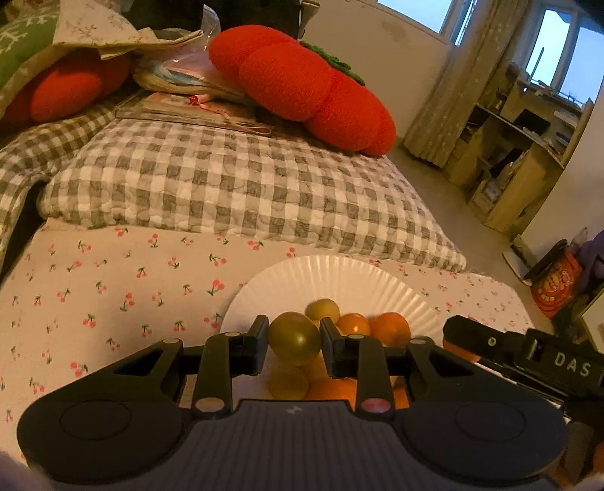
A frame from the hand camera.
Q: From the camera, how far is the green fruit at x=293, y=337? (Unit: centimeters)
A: ~14.3 cm
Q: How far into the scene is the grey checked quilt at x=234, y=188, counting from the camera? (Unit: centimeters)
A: ~28.8 cm
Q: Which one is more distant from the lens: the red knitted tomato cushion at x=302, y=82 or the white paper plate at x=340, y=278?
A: the red knitted tomato cushion
